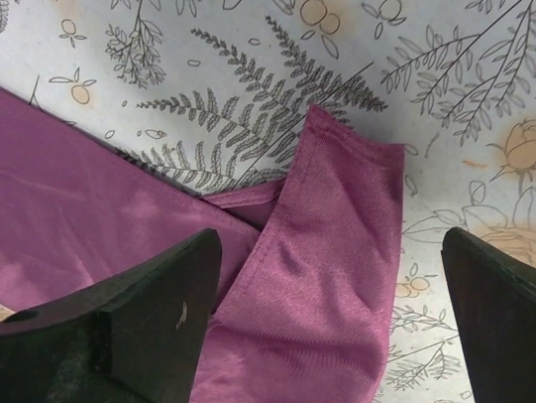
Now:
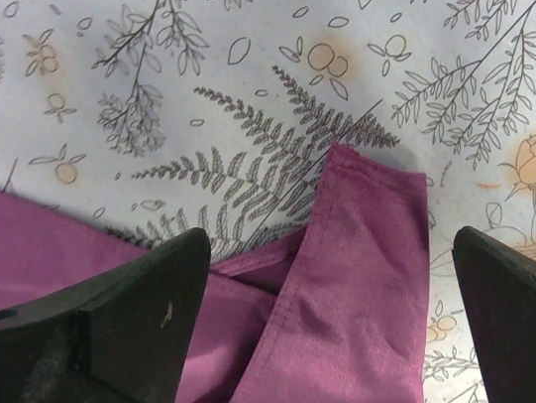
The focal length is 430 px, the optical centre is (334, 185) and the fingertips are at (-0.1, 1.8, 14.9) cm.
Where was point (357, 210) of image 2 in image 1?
[335, 171]
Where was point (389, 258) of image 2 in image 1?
[364, 221]
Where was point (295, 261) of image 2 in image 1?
[276, 207]
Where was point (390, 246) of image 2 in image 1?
[365, 210]
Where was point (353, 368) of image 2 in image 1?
[323, 308]
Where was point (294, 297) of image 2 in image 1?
[275, 237]
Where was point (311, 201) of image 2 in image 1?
[295, 153]
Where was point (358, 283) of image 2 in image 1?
[333, 236]
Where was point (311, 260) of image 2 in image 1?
[290, 209]
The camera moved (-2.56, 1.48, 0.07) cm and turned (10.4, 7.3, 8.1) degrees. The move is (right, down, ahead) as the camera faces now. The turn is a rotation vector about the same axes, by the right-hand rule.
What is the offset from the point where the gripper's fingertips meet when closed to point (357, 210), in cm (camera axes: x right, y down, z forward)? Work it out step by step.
Match in image 1: (335, 171)
Lens distortion: small
Corrected for the turn = (335, 171) rotated by (-10.4, -7.3, -8.1) degrees = (283, 254)
Shift in x = 283 − 357 = -74 px
Pixels from centre = 283 − 334 = -51 px
Depth = (focal length × move right − pixels from centre × move ahead) / shift = (430 × (-2.56) − (-51) × 0.07) / (-74) = (-1100.8 − (-3.57)) / (-74) = -1097.23 / (-74) = 14.8 cm
Right of the camera = (x − centre x) × depth / focal length = (357 − 334) × 14.8 / 430 = 0.8 cm
Down from the camera = (y − centre y) × depth / focal length = (210 − 185) × 14.8 / 430 = 0.9 cm
From the fingertips = (right, down, depth) − fingertips = (0.8, 0.9, 14.8) − (-0.1, 1.8, 14.9) = (0.9, -0.9, -0.1) cm
Would closing now pinch that exact spot? maybe
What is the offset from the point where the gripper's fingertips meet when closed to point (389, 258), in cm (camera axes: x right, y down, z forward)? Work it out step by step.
Match in image 1: (364, 221)
Lens distortion: small
Corrected for the turn = (364, 221) rotated by (-10.4, -7.3, -8.1) degrees = (320, 301)
Shift in x = 320 − 389 = -69 px
Pixels from centre = 320 − 334 = -14 px
Depth = (focal length × move right − pixels from centre × move ahead) / shift = (430 × (-2.56) − (-14) × 0.07) / (-69) = (-1100.8 − (-0.98)) / (-69) = -1099.82 / (-69) = 15.9 cm
Right of the camera = (x − centre x) × depth / focal length = (389 − 334) × 15.9 / 430 = 2.0 cm
Down from the camera = (y − centre y) × depth / focal length = (258 − 185) × 15.9 / 430 = 2.7 cm
From the fingertips = (right, down, depth) − fingertips = (2.0, 2.7, 15.9) − (-0.1, 1.8, 14.9) = (2.1, 0.9, 1.0) cm
Would closing now pinch that exact spot? maybe
